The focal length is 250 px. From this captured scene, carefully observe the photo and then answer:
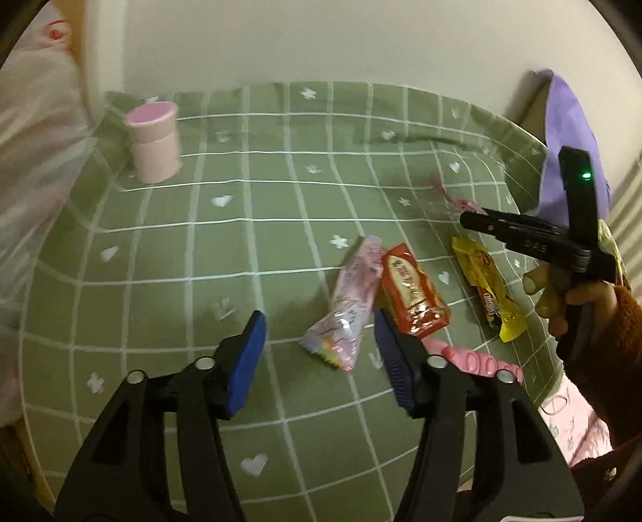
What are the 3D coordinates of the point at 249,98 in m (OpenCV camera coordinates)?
(-0.074, -0.173, 0.220)

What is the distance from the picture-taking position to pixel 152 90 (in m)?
0.183

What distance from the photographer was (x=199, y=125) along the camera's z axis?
217 millimetres

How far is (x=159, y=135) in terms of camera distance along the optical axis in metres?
0.157

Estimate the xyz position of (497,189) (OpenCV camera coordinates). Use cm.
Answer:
(25.6, -9.8, 27.4)

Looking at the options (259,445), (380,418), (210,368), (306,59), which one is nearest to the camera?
(210,368)

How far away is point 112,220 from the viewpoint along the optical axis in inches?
6.02

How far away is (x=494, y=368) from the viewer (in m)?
0.143

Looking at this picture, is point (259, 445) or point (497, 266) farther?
point (497, 266)

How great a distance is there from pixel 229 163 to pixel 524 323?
0.350 metres

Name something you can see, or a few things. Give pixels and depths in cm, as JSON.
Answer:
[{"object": "red wrapper", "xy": [413, 293], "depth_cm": 17.0}, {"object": "pale pink wrapper", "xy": [349, 304], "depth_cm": 15.1}, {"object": "yellow wrapper", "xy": [487, 289], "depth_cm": 20.3}, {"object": "pink toy", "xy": [478, 361], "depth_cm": 14.5}, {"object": "green checked cloth", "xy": [240, 249], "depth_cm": 17.5}, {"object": "pink cylindrical box", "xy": [154, 140], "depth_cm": 15.7}]

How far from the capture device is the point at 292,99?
233 mm

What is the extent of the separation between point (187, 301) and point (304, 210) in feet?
0.407

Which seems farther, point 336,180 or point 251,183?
point 336,180

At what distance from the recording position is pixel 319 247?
0.195m

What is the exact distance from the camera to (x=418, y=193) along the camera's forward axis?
0.277 metres

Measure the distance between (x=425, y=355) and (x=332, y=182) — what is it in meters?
0.207

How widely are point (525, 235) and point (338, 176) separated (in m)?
0.195
